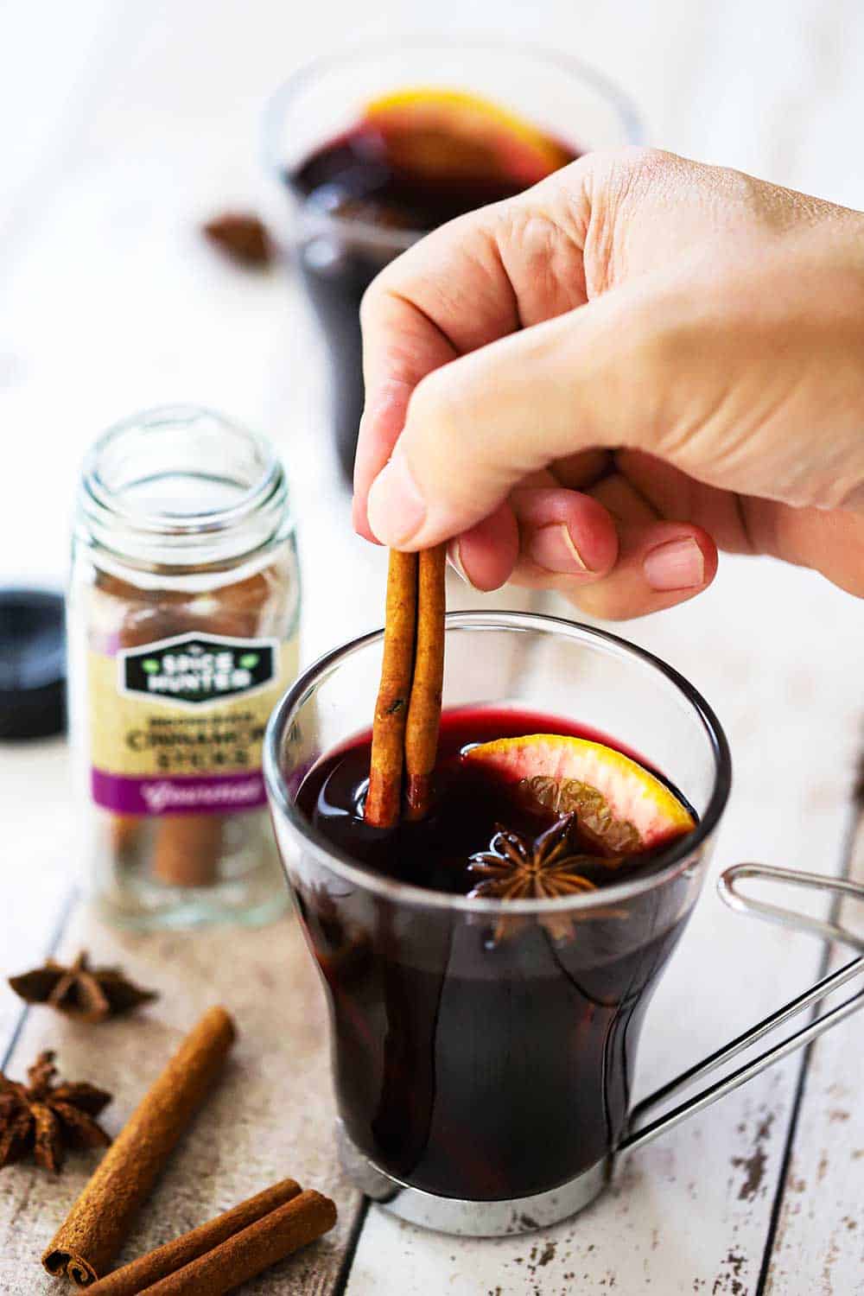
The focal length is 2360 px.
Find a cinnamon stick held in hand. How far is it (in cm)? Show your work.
Pixel: (409, 687)
Endpoints: (390, 827), (424, 549)
Span in pixels = √((424 − 390)² + (827 − 549)²) = 280 px
Actual span ≈ 4.7 cm
Distance from the camera = focal length × actual span ÷ span in pixels = 2360 × 4.7 ÷ 280 = 39.6 cm
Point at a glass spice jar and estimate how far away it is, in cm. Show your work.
Pixel: (181, 666)
Endpoints: (181, 406), (181, 923)
Span in pixels = 923 − 406 = 517 px
Actual span ≈ 10.1 cm
Distance from the camera = focal length × actual span ÷ span in pixels = 2360 × 10.1 ÷ 517 = 46.1 cm
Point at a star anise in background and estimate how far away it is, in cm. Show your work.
Pixel: (80, 989)
Endpoints: (9, 980), (157, 998)
Span in pixels = √((157 − 9)² + (998 − 980)²) = 149 px
Actual span ≈ 2.9 cm
Distance from the camera = focal length × actual span ÷ span in pixels = 2360 × 2.9 ÷ 149 = 45.9 cm
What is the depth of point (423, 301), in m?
0.430
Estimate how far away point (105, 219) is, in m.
0.666
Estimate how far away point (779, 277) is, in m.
0.361
